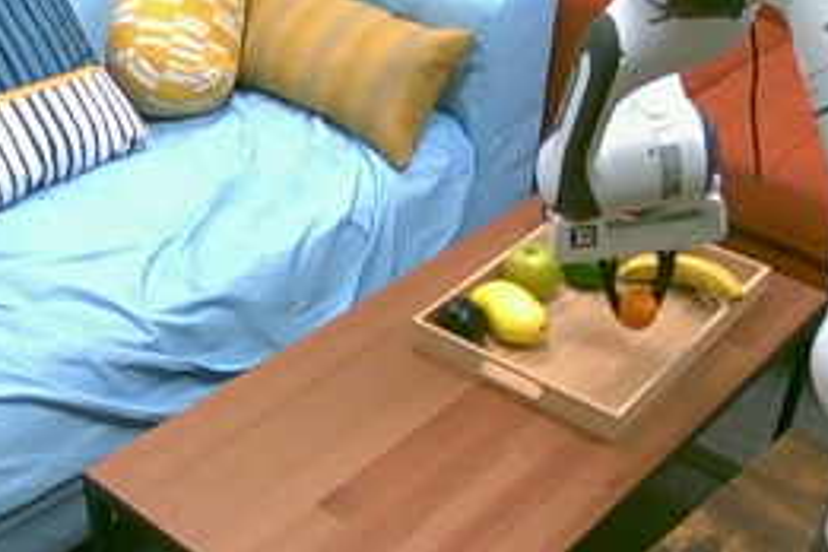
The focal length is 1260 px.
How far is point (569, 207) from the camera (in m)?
1.251
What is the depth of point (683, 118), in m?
1.247
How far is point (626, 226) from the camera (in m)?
1.423
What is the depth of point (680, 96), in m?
1.266
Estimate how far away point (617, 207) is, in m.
1.246
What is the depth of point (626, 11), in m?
1.104
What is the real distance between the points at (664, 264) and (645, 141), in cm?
26.2
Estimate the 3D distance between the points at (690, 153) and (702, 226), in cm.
20.3
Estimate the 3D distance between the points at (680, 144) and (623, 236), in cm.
20.7
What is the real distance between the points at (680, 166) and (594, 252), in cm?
22.0
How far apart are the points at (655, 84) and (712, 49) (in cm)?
5.9
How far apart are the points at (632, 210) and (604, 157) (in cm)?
8.6
